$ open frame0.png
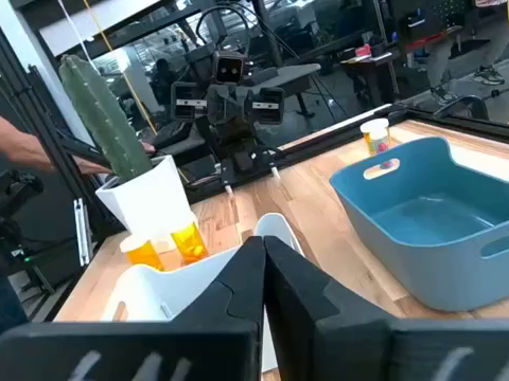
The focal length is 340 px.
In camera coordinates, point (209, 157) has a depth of 112.1 cm.
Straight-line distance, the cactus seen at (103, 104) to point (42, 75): 324.0 cm.
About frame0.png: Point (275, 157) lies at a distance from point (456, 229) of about 45.9 cm.
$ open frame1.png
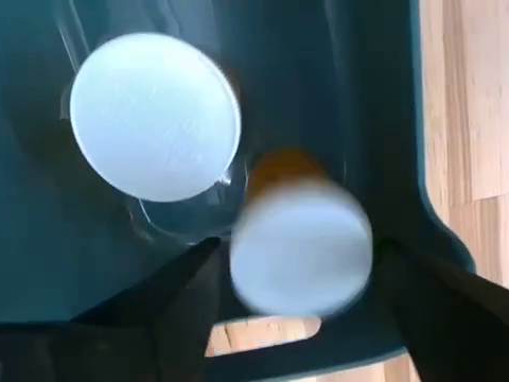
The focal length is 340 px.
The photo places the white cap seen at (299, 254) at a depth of 8.9 cm.
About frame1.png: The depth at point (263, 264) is 9.0 cm.
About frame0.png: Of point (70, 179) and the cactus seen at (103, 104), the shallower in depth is the cactus seen at (103, 104).
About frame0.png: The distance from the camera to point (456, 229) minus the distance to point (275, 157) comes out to -41.0 cm.
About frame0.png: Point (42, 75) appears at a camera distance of 311.3 cm.
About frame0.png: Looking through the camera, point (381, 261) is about 36.2 cm away.
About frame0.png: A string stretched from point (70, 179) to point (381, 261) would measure 63.9 cm.
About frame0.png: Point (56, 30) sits 320.3 cm from the camera.
